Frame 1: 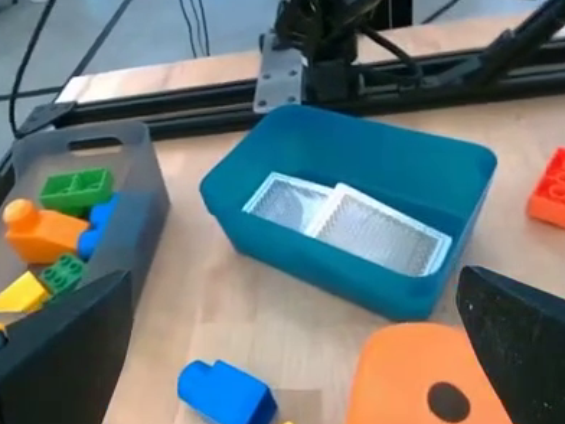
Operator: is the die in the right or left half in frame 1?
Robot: Right.
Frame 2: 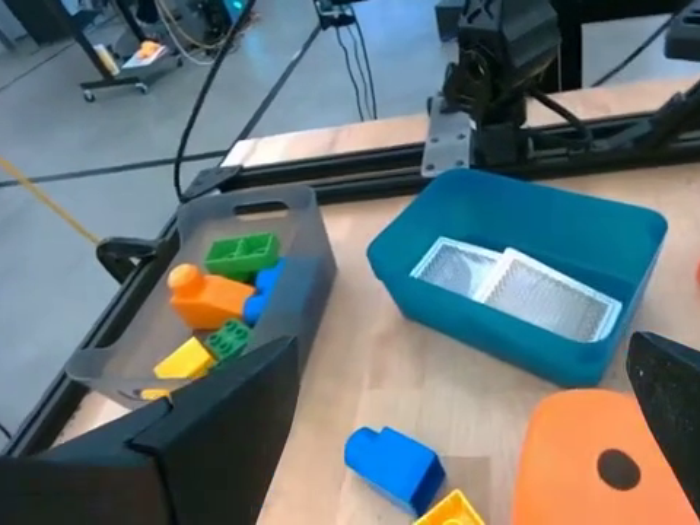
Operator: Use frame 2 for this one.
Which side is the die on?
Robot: Right.
